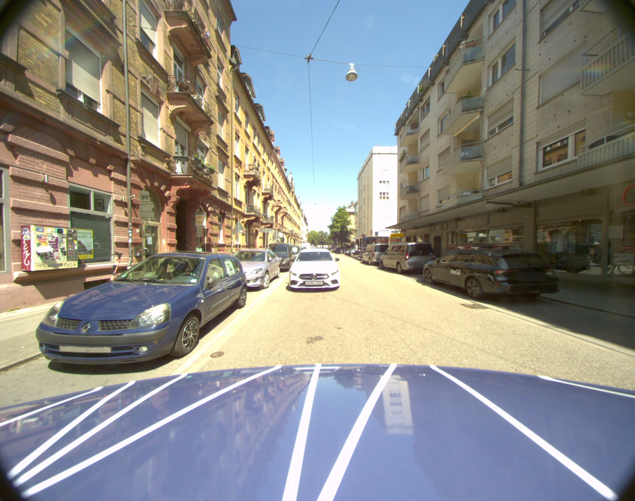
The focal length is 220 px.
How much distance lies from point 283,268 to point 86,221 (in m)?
8.25

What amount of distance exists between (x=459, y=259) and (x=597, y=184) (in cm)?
478

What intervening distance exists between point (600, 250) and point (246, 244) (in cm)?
2147

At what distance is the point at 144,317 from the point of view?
2.74m

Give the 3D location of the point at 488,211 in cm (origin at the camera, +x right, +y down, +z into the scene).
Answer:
(936, -227, 1229)

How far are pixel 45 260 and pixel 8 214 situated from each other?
3.68ft

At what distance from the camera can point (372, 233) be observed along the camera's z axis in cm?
3957

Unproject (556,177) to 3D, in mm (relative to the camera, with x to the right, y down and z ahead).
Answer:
(9285, -2960, 8711)

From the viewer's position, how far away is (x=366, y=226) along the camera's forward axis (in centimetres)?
4510

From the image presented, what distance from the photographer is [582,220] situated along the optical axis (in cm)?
819

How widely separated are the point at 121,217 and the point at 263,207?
2040 cm

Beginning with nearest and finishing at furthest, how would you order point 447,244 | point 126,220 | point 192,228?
point 126,220 → point 192,228 → point 447,244

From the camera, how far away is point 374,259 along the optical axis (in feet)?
59.8

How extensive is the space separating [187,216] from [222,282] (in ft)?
27.5

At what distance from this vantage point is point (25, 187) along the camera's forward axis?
16.6ft

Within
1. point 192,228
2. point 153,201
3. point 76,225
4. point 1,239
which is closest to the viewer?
point 1,239

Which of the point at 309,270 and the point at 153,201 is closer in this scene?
the point at 309,270

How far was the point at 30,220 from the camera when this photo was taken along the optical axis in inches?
203

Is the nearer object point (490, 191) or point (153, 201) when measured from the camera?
point (153, 201)

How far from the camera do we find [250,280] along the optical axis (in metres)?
7.26

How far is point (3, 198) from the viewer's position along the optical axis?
15.5ft

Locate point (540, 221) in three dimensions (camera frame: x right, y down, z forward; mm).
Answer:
(9694, -1376, 9739)

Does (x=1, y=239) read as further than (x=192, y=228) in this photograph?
No
